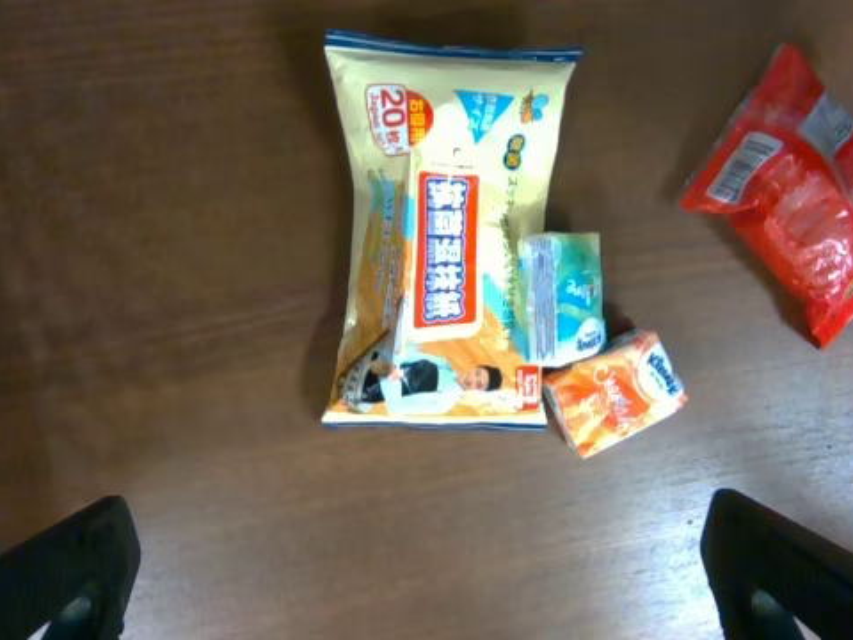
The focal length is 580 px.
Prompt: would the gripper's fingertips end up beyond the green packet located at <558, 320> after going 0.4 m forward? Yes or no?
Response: Yes.

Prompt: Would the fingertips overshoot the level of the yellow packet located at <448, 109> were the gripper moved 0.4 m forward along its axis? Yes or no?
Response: Yes.

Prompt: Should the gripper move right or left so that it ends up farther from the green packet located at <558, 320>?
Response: Left.

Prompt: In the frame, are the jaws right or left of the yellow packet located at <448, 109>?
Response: Left.

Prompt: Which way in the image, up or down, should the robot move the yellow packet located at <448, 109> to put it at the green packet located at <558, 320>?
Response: Down.

